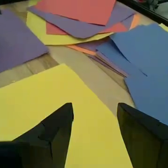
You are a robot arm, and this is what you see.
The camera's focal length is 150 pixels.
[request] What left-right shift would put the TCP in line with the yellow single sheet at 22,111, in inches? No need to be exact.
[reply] For the yellow single sheet at 22,111: 4 inches left.
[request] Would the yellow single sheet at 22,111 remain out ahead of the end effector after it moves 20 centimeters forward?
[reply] No.
